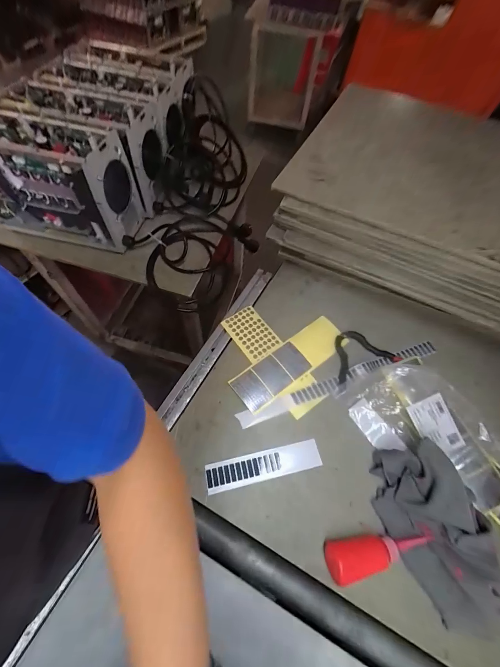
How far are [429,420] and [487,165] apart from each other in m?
0.788

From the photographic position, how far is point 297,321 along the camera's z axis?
0.751m

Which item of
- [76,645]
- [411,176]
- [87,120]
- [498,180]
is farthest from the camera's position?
[498,180]

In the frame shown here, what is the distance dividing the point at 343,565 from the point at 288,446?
176 mm

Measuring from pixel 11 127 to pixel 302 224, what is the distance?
68.7 centimetres

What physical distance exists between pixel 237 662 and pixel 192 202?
0.951 m

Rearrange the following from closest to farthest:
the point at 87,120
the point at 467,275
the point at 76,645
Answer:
the point at 76,645
the point at 467,275
the point at 87,120

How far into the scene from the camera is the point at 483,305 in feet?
1.824

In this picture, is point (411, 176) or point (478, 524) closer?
point (478, 524)

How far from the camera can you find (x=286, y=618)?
38.8 centimetres

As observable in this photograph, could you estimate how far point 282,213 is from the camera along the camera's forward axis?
605 millimetres

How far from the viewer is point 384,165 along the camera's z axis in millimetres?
673

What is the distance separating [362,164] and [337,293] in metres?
0.310

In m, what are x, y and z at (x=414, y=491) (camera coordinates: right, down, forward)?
(0.258, 0.246, 0.432)

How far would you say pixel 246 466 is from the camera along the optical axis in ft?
1.575

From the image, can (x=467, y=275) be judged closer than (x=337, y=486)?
No

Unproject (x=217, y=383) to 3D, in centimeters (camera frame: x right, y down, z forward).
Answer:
(-6.4, 9.9, 54.7)

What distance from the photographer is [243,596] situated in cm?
39.5

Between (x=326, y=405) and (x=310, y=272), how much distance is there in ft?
1.084

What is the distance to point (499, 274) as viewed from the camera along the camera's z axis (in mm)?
528

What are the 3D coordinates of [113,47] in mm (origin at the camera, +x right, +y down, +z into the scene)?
(-411, -858, 830)

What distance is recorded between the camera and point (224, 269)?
0.733 m

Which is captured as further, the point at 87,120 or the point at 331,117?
the point at 331,117
